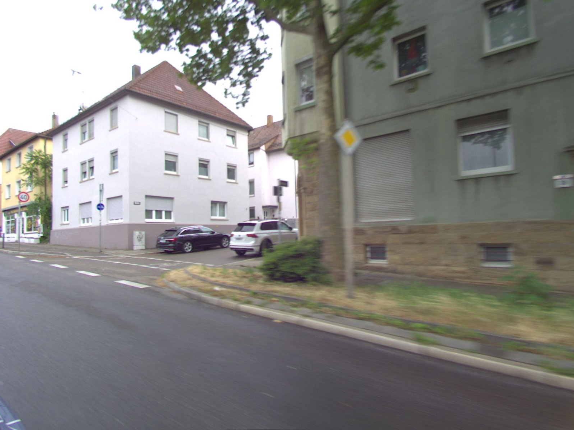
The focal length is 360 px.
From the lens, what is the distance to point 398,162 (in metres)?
11.3

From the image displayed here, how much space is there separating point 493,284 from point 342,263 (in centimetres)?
531

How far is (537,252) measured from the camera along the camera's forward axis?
899cm

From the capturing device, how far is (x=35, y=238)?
1226 inches

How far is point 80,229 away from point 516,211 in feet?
86.1

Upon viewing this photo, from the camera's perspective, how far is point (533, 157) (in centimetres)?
909

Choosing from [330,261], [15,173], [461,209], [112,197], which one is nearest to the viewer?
[330,261]

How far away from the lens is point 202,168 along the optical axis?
1128 inches

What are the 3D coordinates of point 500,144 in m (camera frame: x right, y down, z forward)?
(5.72, -1.83, 9.95)

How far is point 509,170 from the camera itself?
9.34m

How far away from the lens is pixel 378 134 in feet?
38.0

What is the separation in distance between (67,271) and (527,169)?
44.9 ft

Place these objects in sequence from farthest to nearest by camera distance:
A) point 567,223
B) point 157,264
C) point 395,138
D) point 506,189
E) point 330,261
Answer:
point 157,264
point 395,138
point 506,189
point 567,223
point 330,261

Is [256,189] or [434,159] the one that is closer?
[434,159]

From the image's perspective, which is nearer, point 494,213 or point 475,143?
point 494,213

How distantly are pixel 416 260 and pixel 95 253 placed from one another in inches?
697

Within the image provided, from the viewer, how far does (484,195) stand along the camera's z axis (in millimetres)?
9738

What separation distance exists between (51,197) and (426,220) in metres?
32.7

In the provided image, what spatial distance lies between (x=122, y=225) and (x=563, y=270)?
20.7m

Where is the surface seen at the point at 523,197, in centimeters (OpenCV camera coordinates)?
(584, -42, 920)

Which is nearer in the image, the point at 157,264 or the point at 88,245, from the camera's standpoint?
the point at 157,264

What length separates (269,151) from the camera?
36.2m

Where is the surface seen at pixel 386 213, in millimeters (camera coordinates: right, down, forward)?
(3133, -35, 11504)
